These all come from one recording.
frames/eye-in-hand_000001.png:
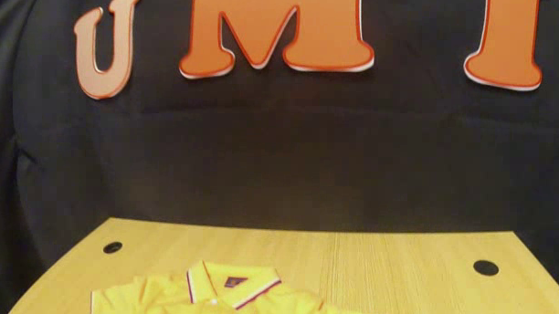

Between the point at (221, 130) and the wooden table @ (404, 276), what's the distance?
0.45 meters.
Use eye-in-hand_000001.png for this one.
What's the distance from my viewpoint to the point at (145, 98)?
0.57 meters.
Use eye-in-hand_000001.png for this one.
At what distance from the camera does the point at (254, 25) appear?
0.45 meters.
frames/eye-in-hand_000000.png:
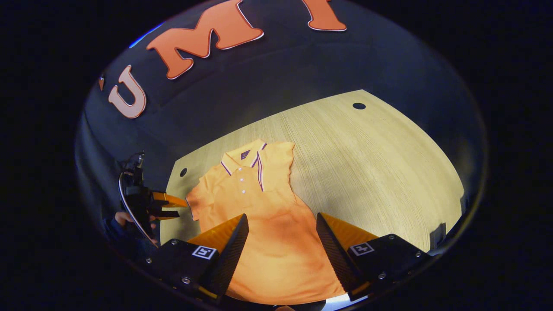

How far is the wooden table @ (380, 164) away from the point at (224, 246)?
0.35 meters.
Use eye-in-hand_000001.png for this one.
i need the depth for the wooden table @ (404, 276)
0.42 meters.
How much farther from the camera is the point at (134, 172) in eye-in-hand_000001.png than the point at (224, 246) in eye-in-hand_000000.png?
0.59 meters.
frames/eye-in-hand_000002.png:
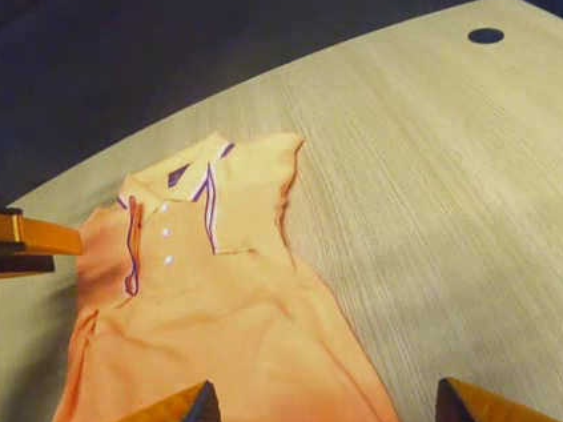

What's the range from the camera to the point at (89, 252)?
0.49 meters.
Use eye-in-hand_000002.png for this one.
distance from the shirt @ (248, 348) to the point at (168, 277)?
0.13 meters.
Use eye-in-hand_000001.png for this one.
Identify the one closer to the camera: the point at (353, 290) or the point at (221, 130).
The point at (353, 290).
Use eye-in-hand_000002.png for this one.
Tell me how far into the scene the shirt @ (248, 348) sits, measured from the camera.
0.31 meters.
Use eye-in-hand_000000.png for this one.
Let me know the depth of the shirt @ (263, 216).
0.28 meters.
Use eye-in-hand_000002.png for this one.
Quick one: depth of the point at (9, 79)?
0.54 meters.
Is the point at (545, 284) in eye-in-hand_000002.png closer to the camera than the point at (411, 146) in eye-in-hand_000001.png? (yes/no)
Yes.
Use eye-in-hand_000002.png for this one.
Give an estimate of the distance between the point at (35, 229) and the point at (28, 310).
0.25 meters.
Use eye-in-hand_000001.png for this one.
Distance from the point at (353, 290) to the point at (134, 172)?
0.58 meters.
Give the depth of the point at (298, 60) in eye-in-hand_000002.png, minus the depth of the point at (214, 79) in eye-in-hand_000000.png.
0.29 meters.
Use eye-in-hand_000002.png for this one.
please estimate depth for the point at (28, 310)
0.48 meters.
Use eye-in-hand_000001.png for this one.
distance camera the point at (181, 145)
0.59 meters.
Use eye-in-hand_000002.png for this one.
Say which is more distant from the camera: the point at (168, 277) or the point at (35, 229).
The point at (168, 277).
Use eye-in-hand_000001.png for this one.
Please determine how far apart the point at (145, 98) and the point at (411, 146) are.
0.54 meters.
